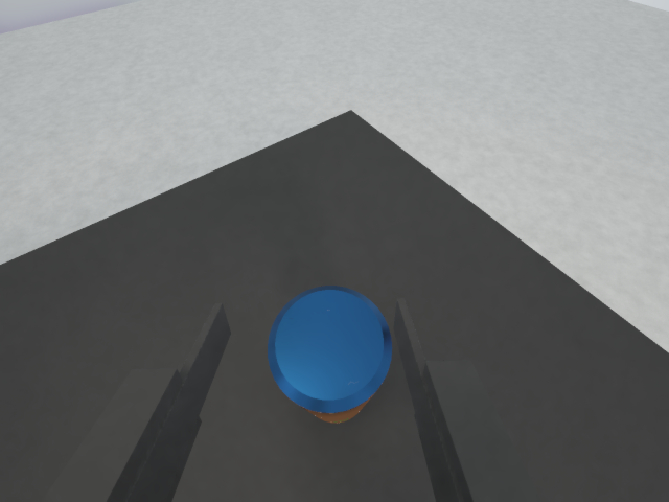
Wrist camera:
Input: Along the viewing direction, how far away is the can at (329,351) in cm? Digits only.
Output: 11.6
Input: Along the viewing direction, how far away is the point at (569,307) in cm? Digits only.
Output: 26.2
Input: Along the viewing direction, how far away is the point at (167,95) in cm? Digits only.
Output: 211.5
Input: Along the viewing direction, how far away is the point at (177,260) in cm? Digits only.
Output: 29.8
